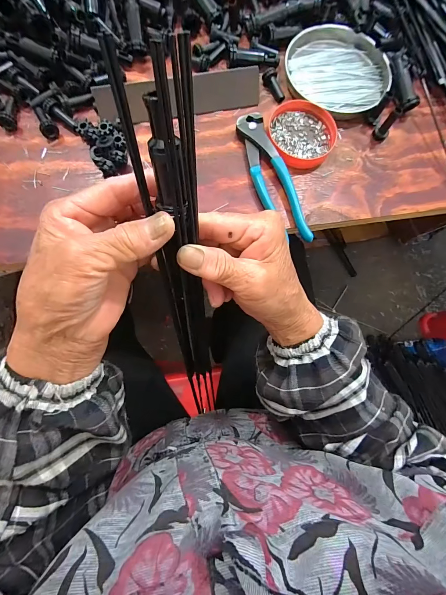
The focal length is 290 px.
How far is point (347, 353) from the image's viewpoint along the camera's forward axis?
0.797 ft

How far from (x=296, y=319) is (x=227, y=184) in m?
0.184

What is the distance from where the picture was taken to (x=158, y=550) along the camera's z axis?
0.562ft

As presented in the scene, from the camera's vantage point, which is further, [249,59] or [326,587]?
[249,59]

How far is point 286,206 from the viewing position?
1.076 feet

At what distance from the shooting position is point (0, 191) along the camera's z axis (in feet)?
1.003

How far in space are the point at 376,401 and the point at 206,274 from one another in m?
0.200

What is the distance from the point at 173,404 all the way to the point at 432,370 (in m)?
0.881

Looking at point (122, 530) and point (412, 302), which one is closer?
point (122, 530)

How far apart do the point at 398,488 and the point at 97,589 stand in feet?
0.643

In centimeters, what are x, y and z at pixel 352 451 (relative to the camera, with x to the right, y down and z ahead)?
(11.8, 13.9, 26.0)

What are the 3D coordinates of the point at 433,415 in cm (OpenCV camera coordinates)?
(67.2, 37.6, 91.7)

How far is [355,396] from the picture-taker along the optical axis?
0.257 m

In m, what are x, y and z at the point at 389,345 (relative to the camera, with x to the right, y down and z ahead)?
(0.609, 0.176, 1.052)

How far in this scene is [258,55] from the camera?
36.2cm

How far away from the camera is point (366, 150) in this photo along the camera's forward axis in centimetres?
36.2

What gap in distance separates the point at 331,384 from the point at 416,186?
28.0cm

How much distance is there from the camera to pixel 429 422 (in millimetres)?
914

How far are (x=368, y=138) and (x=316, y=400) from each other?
33.3 centimetres

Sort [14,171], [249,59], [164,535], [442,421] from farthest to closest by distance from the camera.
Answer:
1. [442,421]
2. [249,59]
3. [14,171]
4. [164,535]

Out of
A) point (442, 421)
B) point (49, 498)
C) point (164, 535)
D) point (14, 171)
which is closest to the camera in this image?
point (164, 535)

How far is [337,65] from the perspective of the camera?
38.7 centimetres

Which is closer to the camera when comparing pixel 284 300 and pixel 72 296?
pixel 72 296
